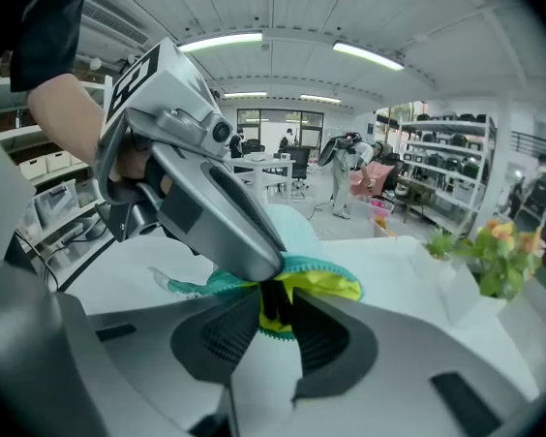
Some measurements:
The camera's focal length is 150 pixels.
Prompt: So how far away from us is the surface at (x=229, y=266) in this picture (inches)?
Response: roughly 3.9 inches

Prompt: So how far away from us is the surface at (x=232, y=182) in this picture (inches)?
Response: roughly 5.2 inches

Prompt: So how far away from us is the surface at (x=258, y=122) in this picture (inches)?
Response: roughly 177.4 inches

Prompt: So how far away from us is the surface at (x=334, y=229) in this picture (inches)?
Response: roughly 72.4 inches

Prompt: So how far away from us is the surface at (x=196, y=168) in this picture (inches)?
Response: roughly 4.0 inches

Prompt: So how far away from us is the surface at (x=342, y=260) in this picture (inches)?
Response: roughly 9.0 inches

